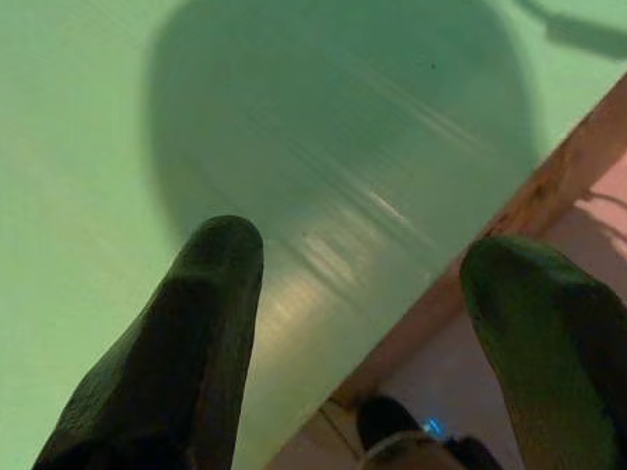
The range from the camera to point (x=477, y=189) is 20 centimetres.
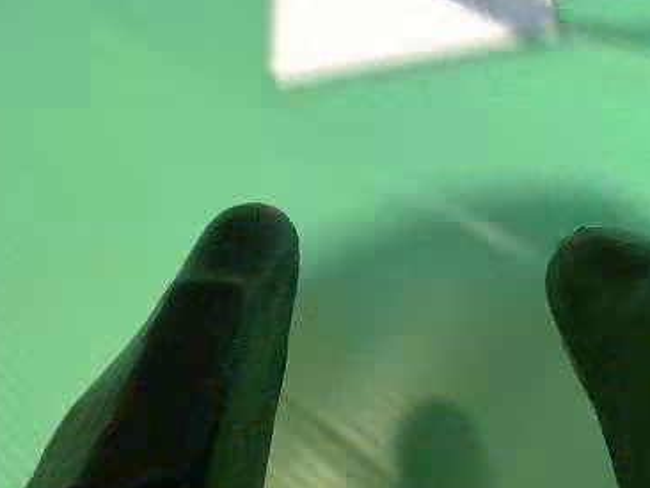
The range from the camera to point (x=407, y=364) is 16 centimetres.
